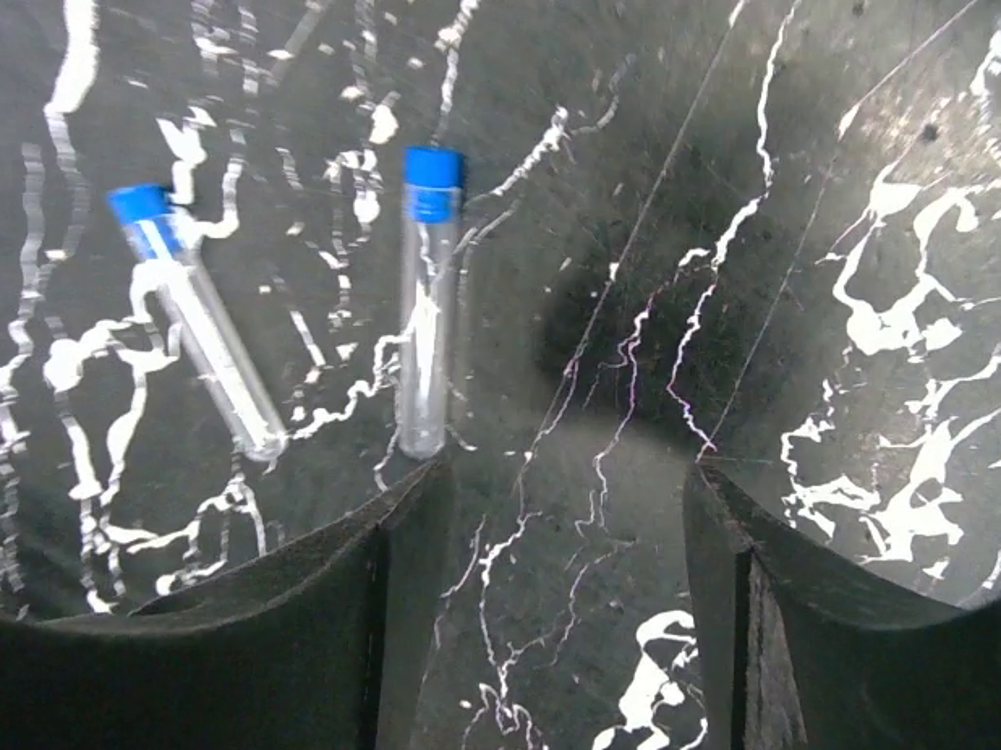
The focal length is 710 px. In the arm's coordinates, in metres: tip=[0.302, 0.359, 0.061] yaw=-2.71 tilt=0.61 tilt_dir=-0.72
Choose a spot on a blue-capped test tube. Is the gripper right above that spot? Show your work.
Blue-capped test tube: at (191, 300)
Going straight down, the gripper lands at: (614, 410)
Error right in the picture ~ -0.126 m
Error up in the picture ~ 0.025 m
Picture right, in the arm's axes = (cos(yaw), sin(yaw)) = (cos(-2.71), sin(-2.71)) = (-0.908, -0.418)
Picture up, in the arm's axes = (-sin(yaw), cos(yaw)) = (0.418, -0.908)
Move = error right * picture right + error up * picture up = -0.126 * (-0.908, -0.418) + 0.025 * (0.418, -0.908) = (0.125, 0.030) m
Goal = tip + move = (0.302, 0.359) + (0.125, 0.030) = (0.427, 0.389) m
Length of the move = sqrt(0.125**2 + 0.030**2) = 0.129 m
Lined up (within 0.02 m)? 0.129 >= 0.02, so no
